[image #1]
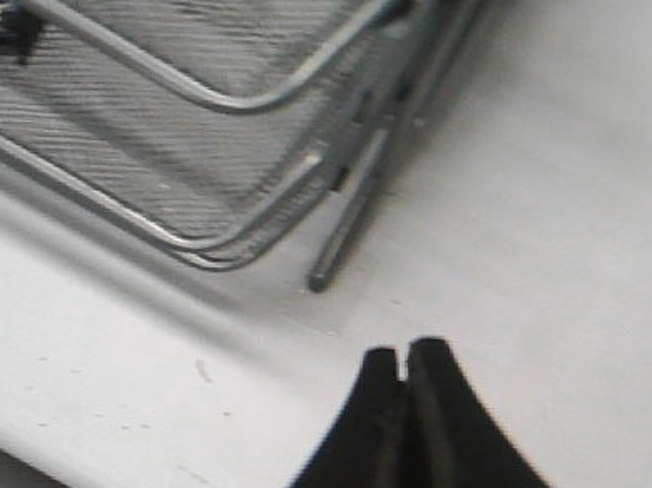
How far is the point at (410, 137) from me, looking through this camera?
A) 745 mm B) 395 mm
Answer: B)
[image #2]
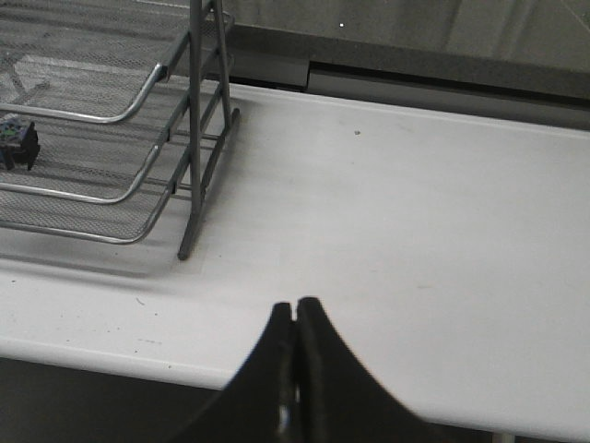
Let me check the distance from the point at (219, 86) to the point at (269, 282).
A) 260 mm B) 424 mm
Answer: A)
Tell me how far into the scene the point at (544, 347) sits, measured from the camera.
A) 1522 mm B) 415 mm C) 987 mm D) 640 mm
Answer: B)
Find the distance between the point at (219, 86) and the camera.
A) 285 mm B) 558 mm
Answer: B)
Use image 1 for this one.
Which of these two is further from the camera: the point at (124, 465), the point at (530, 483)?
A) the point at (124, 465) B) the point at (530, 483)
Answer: A)
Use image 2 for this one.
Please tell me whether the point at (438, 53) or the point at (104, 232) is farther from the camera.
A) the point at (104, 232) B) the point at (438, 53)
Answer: B)
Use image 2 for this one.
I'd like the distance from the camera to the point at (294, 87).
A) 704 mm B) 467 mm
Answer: A)
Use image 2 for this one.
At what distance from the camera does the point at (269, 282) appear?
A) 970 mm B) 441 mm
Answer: B)
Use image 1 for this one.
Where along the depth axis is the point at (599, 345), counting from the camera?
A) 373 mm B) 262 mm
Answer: A)
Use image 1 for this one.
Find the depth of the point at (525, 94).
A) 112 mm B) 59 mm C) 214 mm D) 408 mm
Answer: D)
